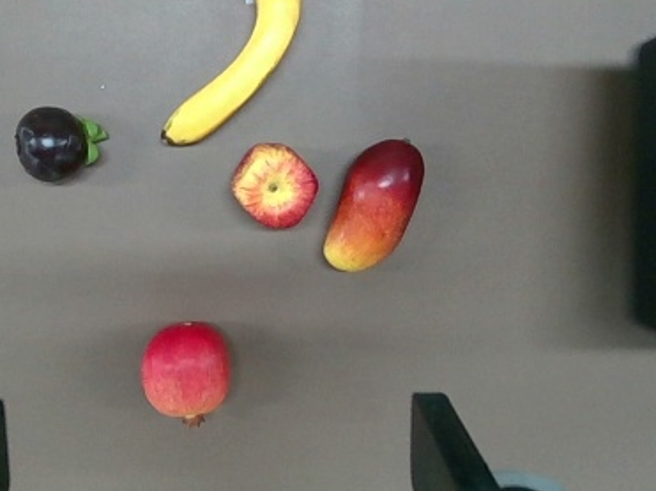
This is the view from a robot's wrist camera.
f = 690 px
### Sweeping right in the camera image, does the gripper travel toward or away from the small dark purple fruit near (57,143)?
Away from.

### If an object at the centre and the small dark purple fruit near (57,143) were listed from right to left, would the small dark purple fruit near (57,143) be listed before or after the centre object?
After.

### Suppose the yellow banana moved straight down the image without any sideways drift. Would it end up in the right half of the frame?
No.

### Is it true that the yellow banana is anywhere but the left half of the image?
No.

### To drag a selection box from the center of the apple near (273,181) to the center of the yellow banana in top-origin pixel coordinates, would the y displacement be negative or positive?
Negative.

